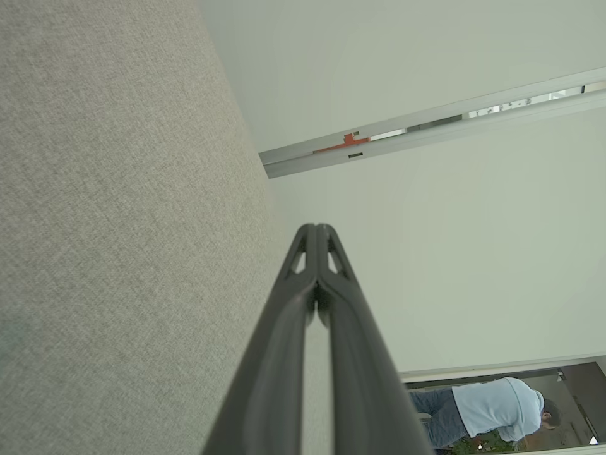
- What's the camera depth reading for the surface at (155, 186), in centimetres?
= 22.5
- Estimate the true distance between the surface at (261, 75) and the surface at (239, 188). Give it in centimetres.
= 44.1
- Work out how far the surface at (216, 72) is from the surface at (187, 418). Give it in centimetres.
= 35.0
- Check which of the surface at (239, 188) and the surface at (187, 418) is farther from the camera.
= surface at (239, 188)
- Find the depth of the surface at (63, 64). Give it in centimetres.
= 17.0
- Can you tell me which is farther away, the surface at (59, 379) or the surface at (261, 75)?
= surface at (261, 75)
- What's the range from the camera to the surface at (216, 72), in centimetres?
= 36.0
